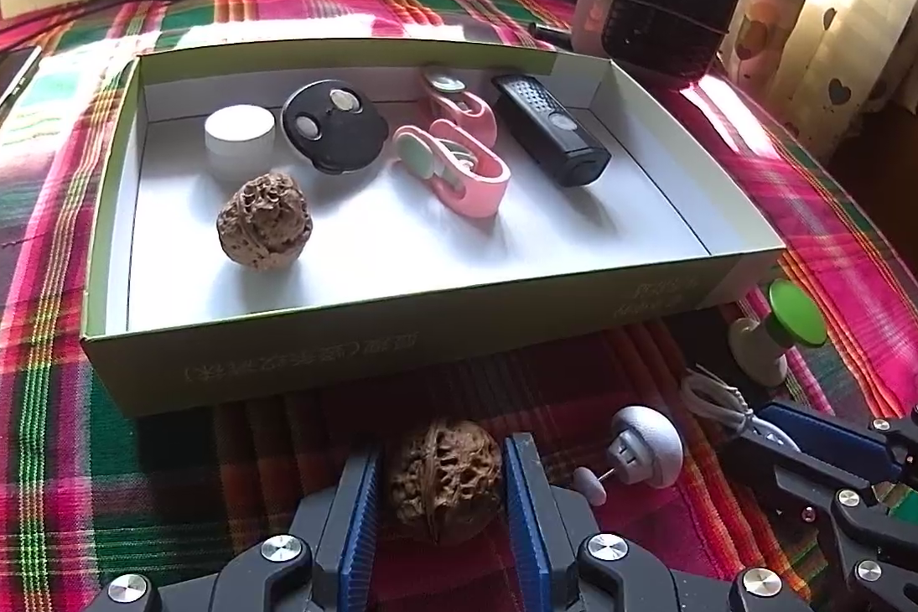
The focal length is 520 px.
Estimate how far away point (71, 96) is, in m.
0.200
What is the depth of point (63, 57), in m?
0.223
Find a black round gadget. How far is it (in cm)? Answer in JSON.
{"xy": [331, 126], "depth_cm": 18.6}
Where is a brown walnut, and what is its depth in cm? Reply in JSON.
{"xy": [443, 495], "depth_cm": 10.5}
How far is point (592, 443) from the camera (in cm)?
14.8
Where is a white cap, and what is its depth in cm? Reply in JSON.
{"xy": [239, 138], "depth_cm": 16.7}
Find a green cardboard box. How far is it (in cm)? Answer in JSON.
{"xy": [426, 335], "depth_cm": 13.4}
